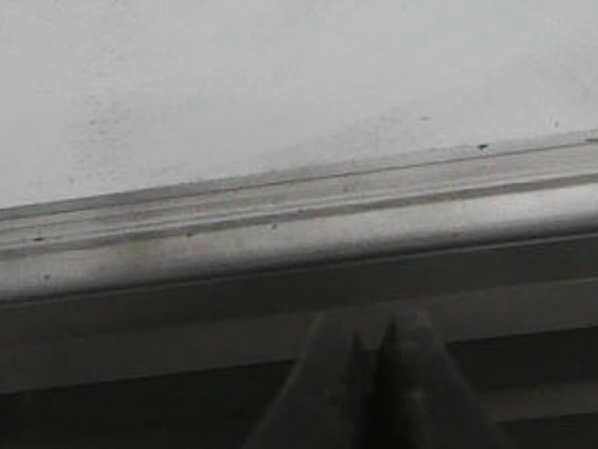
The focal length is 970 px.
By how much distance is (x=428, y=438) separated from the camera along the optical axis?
0.292ft

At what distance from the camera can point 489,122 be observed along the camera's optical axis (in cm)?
21.0

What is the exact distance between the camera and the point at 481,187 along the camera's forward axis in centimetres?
20.7

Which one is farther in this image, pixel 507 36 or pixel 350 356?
pixel 507 36

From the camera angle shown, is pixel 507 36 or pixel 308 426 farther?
pixel 507 36

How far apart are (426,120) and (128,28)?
7.2cm

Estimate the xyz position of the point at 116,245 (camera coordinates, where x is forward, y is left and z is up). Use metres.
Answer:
(0.224, 0.041, -0.004)

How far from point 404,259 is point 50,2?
3.99 inches

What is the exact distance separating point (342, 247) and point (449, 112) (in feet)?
0.124

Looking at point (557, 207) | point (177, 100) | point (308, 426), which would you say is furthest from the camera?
point (177, 100)

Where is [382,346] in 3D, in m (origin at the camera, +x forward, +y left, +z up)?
(0.105, -0.009, -0.013)

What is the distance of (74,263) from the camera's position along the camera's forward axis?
0.226 m

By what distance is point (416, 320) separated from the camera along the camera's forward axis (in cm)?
10.8

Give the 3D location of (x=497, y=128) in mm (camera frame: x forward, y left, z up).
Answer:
(210, -43, 21)

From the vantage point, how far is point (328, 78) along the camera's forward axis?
0.217m

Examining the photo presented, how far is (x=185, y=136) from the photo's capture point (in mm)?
224

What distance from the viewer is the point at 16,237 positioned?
9.04 inches

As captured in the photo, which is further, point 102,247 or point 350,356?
point 102,247

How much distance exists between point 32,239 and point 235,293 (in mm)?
48

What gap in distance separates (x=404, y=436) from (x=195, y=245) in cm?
13.1

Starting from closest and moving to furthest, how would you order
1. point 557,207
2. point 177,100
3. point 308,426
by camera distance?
point 308,426
point 557,207
point 177,100

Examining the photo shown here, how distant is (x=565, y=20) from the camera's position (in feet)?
0.673

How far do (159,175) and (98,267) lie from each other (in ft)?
0.079
